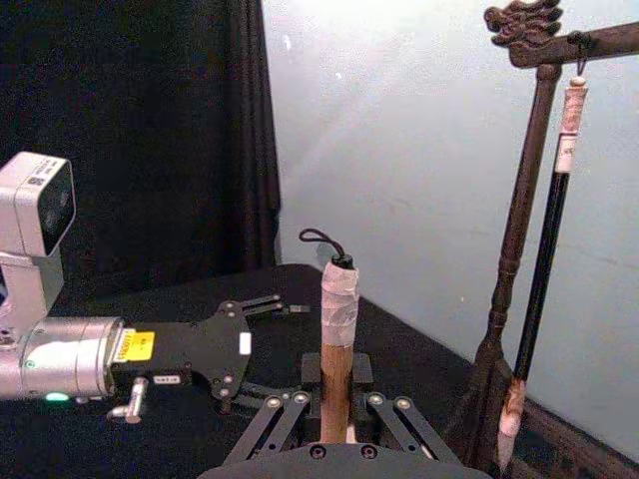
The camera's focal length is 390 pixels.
Is the spot at pixel (213, 138) or the spot at pixel (52, 116) the nearer one? Use a full sentence.
Answer: From the camera's viewpoint, the closer of the spot at pixel (213, 138) and the spot at pixel (52, 116) is the spot at pixel (52, 116).
Depth of the spot at pixel (78, 41) from the viewer? Use a full sentence.
Answer: From the lens, the spot at pixel (78, 41) is about 26.8in away.
Is the spot at pixel (220, 43) nearer the camera than the spot at pixel (435, 239) is? Reply YES or NO.
Answer: NO
Range to the spot at pixel (282, 123)? Use a full sentence.
Answer: The spot at pixel (282, 123) has a depth from the camera of 33.6in.
How much distance separates the camera from the spot at pixel (180, 159)? Use a full sentence.
Answer: The range from the camera to the spot at pixel (180, 159) is 32.5in.
Give an estimate of the distance between the spot at pixel (52, 116) and the spot at pixel (180, 159). Use a full sentence.
Answer: The direct distance between the spot at pixel (52, 116) and the spot at pixel (180, 159) works out to 9.1in.
